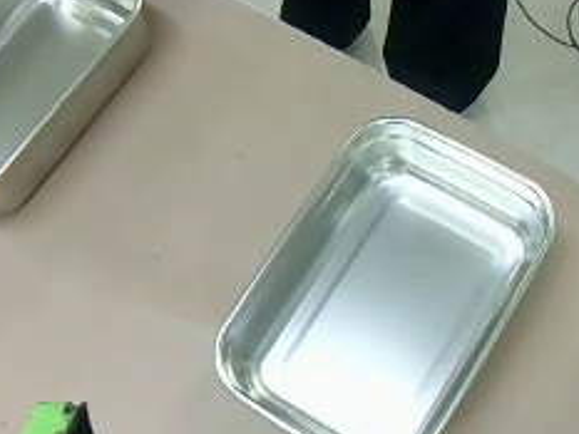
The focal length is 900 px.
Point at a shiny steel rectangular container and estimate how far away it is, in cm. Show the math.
Pixel: (371, 316)
Opposite edges: (289, 229), (485, 355)
Apparent size = √((485 - 289)² + (355 - 229)²) = 233 px
Physical size ≈ 13.0 cm
Distance from the camera = focal length · physical size / apparent size = 900 · 13.0 / 233 = 50.2 cm
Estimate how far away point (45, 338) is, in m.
0.53
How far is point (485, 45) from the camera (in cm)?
132.7
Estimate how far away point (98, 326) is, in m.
0.53
